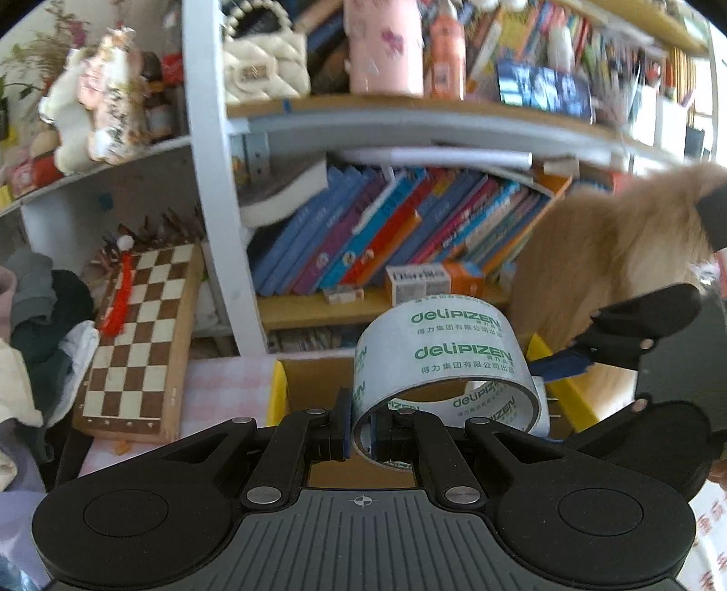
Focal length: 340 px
**Question:** Pick the farther one: point (137, 464) or the yellow box located at (278, 391). Reply in plain English.
**Answer:** Of point (137, 464) and the yellow box located at (278, 391), the one with the larger depth is the yellow box located at (278, 391).

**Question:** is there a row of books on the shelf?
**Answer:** Yes, there's a row of leaning books on the shelf.

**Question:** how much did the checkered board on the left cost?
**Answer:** Can't tell the price of the board from a photo.

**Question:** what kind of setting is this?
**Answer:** a cluttered desk with shelves

**Question:** Can you tell me which is farther away, point (554, 428) or the chessboard located at (141, 345)? Reply in plain English.
**Answer:** Between point (554, 428) and the chessboard located at (141, 345), the greater distance from the camera belongs to the chessboard located at (141, 345).

**Question:** Check: the spot located at (609, 255) nearer than 26 inches to camera?
**Answer:** yes

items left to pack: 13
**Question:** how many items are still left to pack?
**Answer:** 13 items

**Question:** camera to point (166, 393) distance pls
[inches] Reply in plain English.
**Answer:** Point (166, 393) lies at roughly 12.5 inches from the camera.

